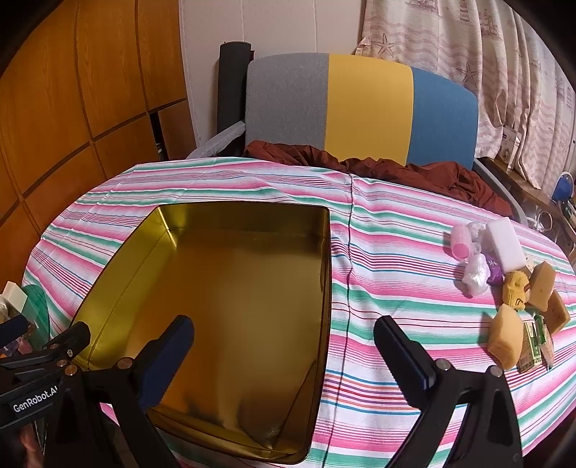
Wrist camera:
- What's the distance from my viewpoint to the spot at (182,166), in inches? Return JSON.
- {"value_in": 21.8}
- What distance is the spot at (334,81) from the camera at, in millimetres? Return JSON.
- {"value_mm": 716}
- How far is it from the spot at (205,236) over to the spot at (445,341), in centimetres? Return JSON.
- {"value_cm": 36.3}
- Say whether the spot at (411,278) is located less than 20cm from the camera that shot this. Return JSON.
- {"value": false}
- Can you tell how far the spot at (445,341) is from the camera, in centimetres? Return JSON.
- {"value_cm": 18.7}
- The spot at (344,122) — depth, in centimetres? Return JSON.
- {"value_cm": 80.4}
